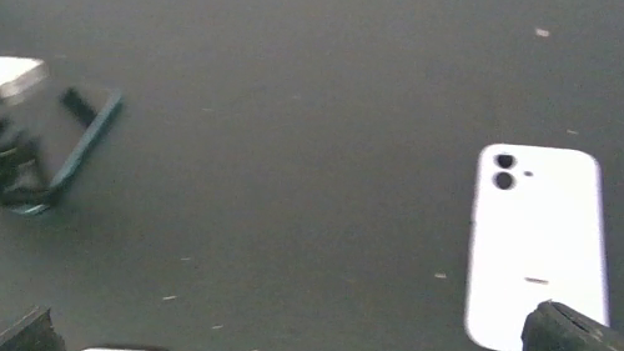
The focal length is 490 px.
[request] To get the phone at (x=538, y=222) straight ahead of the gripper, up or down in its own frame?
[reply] Down
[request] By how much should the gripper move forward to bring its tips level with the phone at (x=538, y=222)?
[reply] 8.2 inches
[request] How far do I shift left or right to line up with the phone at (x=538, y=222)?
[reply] Right by 6.6 inches
